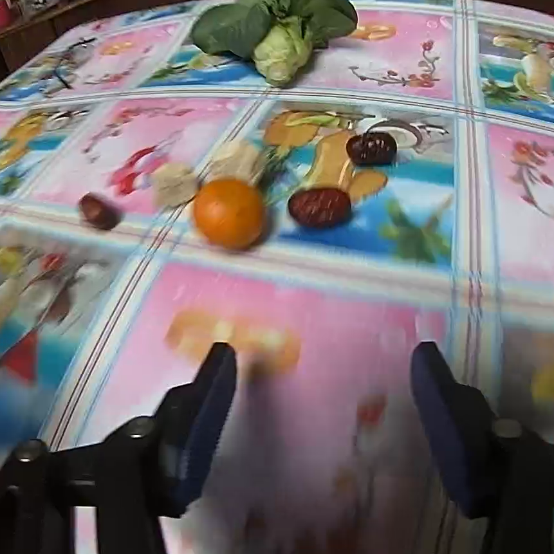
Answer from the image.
The distance from the camera to the green vegetable located at x=292, y=12 is 10.1 inches.
The actual length of the brown round fruit located at x=324, y=207 is close to 1.0 inches.
A gripper closing on the brown round fruit located at x=324, y=207 needs an opening of about 0.7 inches.
In this image, the depth of the brown round fruit located at x=324, y=207 is roughly 6.4 inches.
To fit around the small orange located at x=228, y=207, the fingers should spread 1.1 inches.
In this image, the depth of the small orange located at x=228, y=207 is roughly 5.9 inches.
